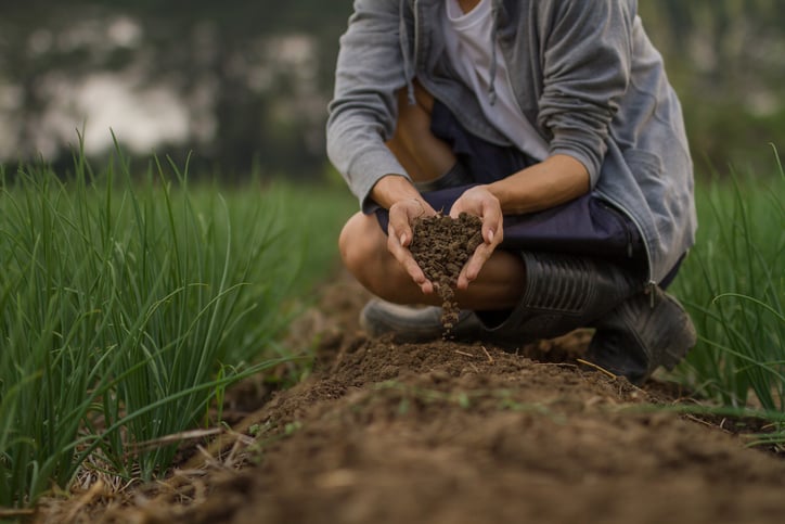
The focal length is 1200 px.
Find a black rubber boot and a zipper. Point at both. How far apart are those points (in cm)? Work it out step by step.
Black rubber boot: pixel (533, 314), depth ≈ 177.2 cm
Zipper: pixel (629, 245), depth ≈ 177.4 cm
Gap in the image plane ≈ 17.3 cm
Depth gap = 177.4 − 177.2 = 0.2 cm
Straight-line distance = √(gap in the image plane² + depth gap²) = √(17.3² + 0.2²) = 17.3 cm
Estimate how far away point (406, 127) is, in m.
1.956
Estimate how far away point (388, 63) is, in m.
1.890
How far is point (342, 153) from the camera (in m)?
1.841
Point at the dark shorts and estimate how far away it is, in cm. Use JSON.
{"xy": [545, 225], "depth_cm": 176.0}
